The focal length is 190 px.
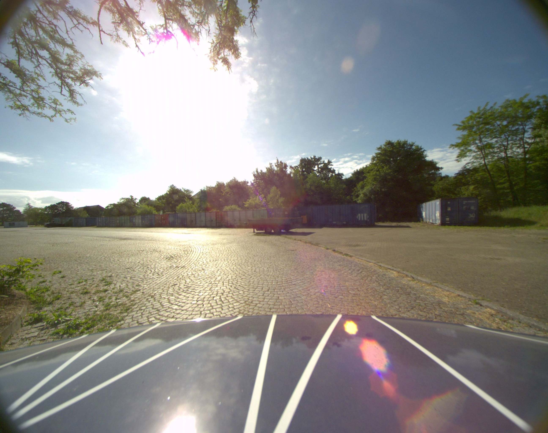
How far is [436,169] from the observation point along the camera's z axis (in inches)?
2028

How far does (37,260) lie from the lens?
783cm

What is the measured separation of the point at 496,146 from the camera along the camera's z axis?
88.6 ft

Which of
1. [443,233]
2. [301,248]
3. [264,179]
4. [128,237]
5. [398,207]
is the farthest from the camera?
[264,179]

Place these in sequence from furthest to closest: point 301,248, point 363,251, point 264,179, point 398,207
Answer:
point 264,179, point 398,207, point 301,248, point 363,251

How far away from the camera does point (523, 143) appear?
2413 cm

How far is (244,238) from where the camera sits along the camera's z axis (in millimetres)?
14612

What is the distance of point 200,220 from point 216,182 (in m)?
30.2

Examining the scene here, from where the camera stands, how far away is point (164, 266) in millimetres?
6899

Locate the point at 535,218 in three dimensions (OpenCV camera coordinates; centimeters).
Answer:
(1956, -2, 1444)

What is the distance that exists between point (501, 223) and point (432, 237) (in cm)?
1047

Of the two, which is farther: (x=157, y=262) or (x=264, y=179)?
(x=264, y=179)

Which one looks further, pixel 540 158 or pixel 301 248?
pixel 540 158

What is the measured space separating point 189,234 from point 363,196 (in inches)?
1133

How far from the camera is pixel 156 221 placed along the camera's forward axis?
39649mm

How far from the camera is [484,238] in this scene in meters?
10.2

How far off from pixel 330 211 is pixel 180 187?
6465 centimetres

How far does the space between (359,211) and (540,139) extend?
24.3 meters

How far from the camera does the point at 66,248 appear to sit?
11.8 meters

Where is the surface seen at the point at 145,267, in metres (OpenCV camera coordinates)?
(-4.51, 1.71, 6.69)

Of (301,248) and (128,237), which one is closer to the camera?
(301,248)

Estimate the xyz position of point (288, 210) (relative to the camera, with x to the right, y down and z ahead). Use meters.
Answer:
(1.79, -1.03, 25.11)

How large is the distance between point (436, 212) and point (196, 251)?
75.3 feet
